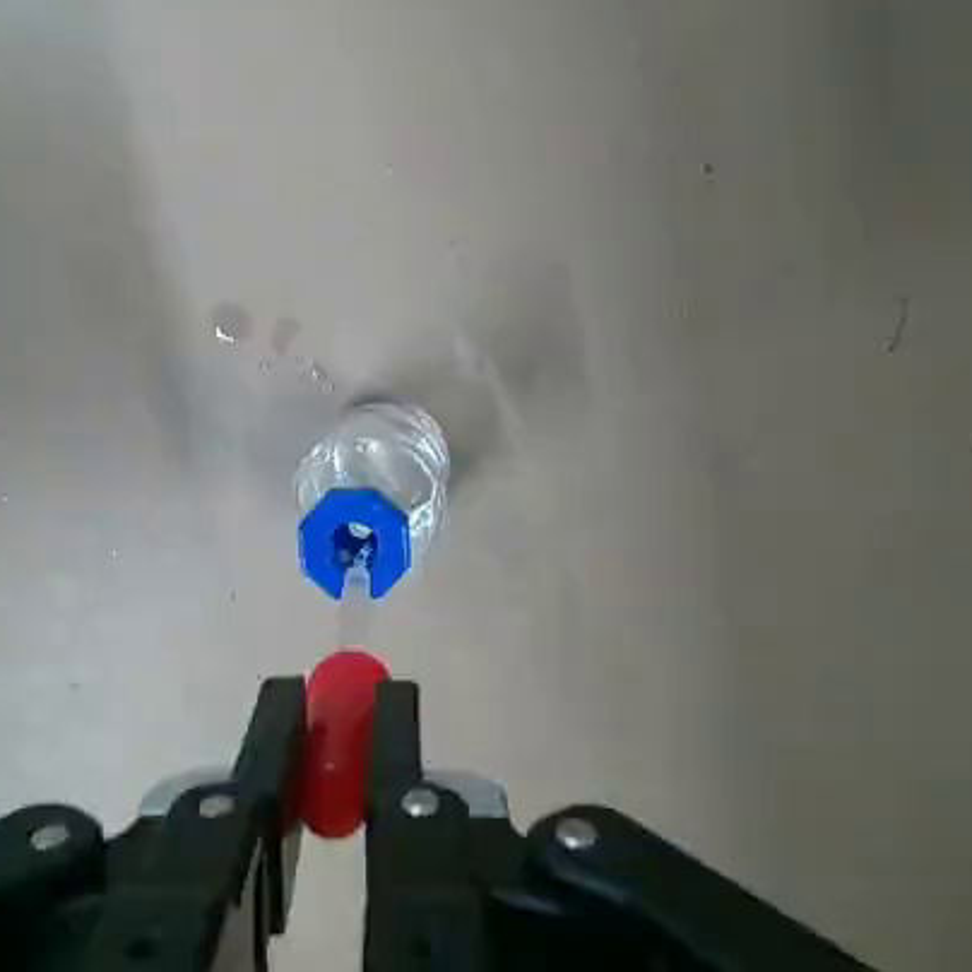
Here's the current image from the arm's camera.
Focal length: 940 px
At what distance from the camera does the blue collar at 357,532 appear? In cm, please.
Answer:
29.6 cm
